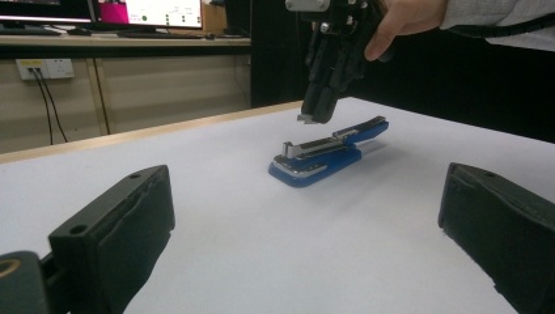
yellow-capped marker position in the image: No yellow-capped marker in view.
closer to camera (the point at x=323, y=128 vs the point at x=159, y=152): point at x=159, y=152
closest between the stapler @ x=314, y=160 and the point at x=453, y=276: point at x=453, y=276
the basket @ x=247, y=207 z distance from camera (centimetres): No basket in this image.
